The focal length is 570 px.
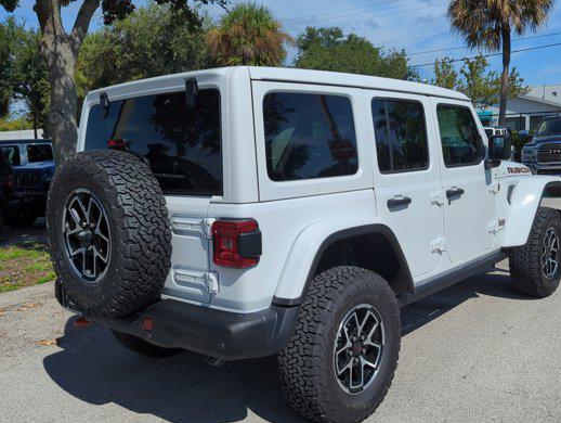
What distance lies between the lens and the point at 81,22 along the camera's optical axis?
8256 mm

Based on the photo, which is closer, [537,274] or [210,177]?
[210,177]

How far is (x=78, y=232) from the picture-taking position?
10.3 ft

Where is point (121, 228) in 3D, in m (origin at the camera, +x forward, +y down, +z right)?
(2.82, 0.08, -0.79)

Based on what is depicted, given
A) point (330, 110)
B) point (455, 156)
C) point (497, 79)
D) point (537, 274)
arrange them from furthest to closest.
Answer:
point (497, 79)
point (537, 274)
point (455, 156)
point (330, 110)

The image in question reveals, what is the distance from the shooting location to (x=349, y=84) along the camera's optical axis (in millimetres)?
3423

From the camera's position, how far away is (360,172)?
3412mm

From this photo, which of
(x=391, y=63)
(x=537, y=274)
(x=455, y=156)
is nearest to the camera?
(x=455, y=156)

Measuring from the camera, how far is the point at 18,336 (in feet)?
16.3

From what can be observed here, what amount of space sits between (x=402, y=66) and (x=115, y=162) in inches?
1562

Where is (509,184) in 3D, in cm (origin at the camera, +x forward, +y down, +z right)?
(513, -24, 209)

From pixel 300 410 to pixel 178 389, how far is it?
1.12m

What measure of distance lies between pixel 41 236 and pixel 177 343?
8.26 metres

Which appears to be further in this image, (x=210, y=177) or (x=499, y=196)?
(x=499, y=196)

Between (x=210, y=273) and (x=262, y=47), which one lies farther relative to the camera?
(x=262, y=47)

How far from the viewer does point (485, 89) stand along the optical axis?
28603 mm

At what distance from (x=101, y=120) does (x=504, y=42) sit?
1708cm

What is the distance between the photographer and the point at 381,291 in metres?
3.26

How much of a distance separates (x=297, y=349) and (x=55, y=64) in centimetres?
653

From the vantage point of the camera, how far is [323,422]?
3.03 metres

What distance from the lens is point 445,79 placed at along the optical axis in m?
29.6

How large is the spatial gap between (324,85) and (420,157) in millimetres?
1069

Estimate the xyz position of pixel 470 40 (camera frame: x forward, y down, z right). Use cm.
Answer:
(1831, -554, 617)
